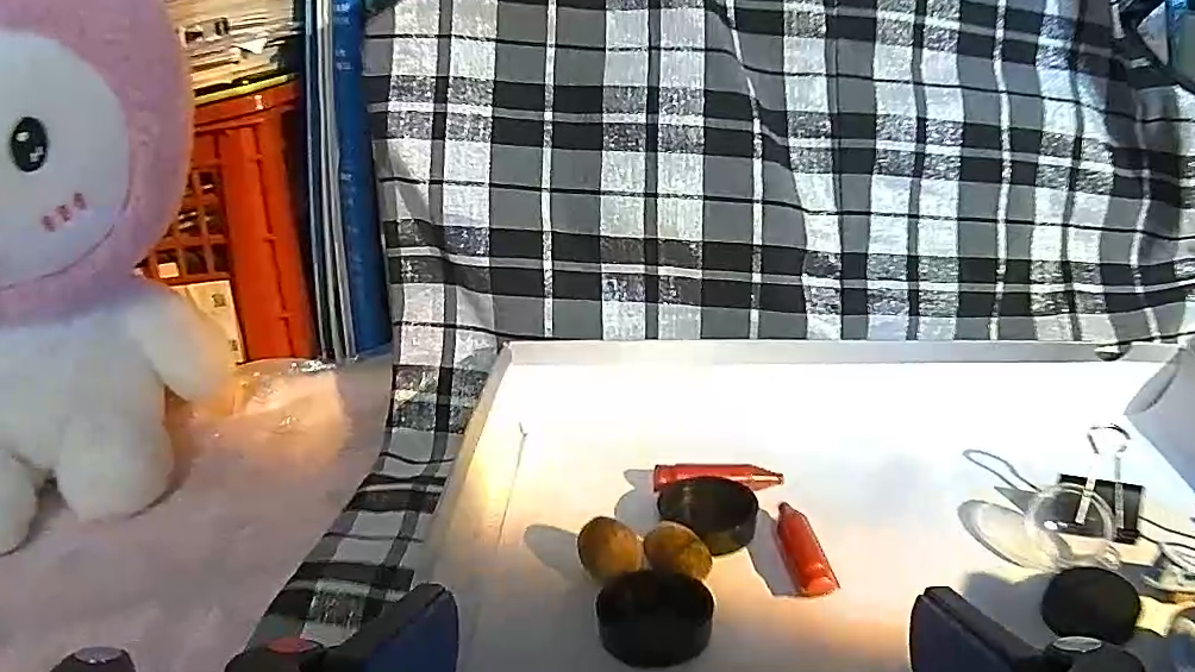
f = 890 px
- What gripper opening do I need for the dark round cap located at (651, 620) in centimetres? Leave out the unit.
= 3.2
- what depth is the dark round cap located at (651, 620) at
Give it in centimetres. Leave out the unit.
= 24.5
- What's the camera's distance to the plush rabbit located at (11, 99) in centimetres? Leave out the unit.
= 21.9
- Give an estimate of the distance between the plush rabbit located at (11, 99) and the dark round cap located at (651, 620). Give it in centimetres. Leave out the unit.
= 26.8
